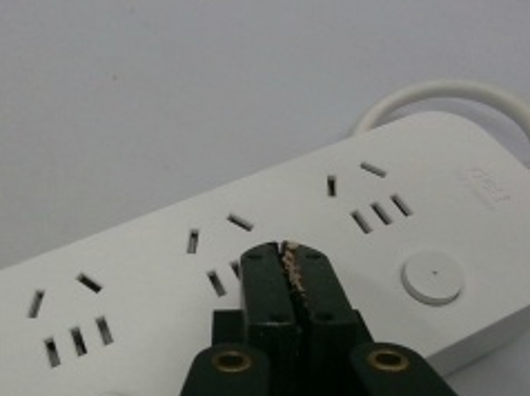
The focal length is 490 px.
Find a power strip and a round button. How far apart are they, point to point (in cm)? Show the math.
Power strip: pixel (47, 323), depth: about 11.5 cm
Round button: pixel (433, 274), depth: about 11.8 cm
Difference in the image plane: about 9.3 cm
Depth difference = 11.8 - 11.5 = 0.3 cm
Distance = sqrt(difference in the image plane^2 + depth difference^2) = sqrt(9.3^2 + 0.3^2) = 9.3 cm
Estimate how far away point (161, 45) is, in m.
0.239
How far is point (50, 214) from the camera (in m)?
0.177
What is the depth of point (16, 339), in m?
0.113
